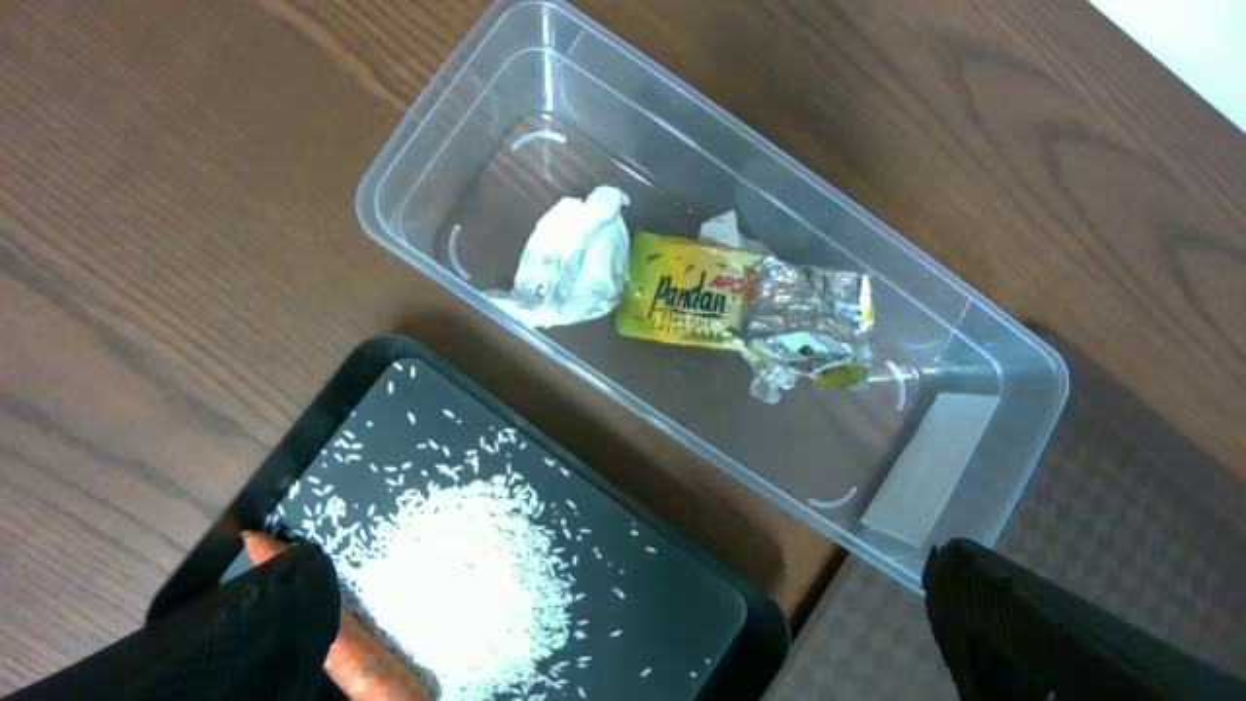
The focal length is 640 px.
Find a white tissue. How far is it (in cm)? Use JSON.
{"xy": [573, 261], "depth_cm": 32.5}
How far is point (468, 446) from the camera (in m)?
0.346
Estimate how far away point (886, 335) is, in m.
0.379
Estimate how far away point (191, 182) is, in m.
0.339
